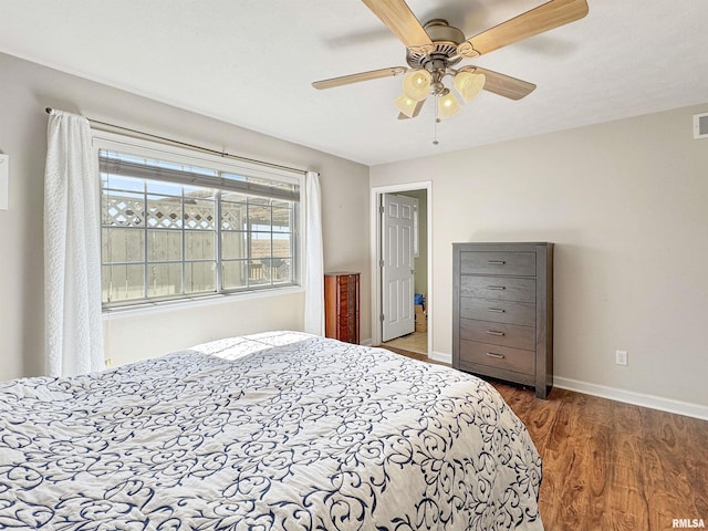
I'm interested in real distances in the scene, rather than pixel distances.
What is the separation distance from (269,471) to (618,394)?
3285 mm

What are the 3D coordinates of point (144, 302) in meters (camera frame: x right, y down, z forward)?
(-1.57, 0.28, 2.66)

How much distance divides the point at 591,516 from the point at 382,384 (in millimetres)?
1256

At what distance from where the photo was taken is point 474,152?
3738 mm

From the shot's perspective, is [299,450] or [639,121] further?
[639,121]

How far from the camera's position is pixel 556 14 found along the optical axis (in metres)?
1.28

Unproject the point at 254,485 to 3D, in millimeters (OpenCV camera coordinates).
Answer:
(-238, 528, 856)

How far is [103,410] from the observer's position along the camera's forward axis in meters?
1.25

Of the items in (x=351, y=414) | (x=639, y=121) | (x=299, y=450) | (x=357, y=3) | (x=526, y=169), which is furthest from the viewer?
(x=526, y=169)

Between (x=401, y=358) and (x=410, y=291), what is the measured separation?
3.44 meters

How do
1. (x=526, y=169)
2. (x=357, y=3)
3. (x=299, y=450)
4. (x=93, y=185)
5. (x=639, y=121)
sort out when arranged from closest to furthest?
(x=299, y=450) → (x=357, y=3) → (x=93, y=185) → (x=639, y=121) → (x=526, y=169)

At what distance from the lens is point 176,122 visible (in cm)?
274

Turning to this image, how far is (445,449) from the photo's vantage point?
1138 millimetres

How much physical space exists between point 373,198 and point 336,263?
1047mm

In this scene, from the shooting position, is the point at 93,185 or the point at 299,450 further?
the point at 93,185

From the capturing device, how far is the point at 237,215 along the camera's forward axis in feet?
10.7

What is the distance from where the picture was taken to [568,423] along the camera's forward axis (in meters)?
2.62

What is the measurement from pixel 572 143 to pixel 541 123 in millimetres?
376

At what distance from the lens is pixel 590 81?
2283 millimetres

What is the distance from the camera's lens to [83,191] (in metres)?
2.22

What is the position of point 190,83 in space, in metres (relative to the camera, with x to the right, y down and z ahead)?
(-1.07, -1.20, 2.34)

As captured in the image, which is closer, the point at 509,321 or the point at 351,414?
the point at 351,414

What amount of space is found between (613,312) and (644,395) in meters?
0.69
